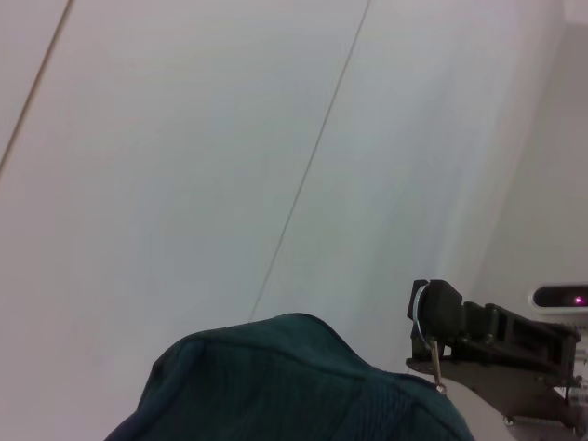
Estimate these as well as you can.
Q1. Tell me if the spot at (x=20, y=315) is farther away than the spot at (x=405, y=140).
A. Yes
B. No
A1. B

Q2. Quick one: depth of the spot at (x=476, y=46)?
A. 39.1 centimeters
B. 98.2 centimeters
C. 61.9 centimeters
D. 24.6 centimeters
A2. B

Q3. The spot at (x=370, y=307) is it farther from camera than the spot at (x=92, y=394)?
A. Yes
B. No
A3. A

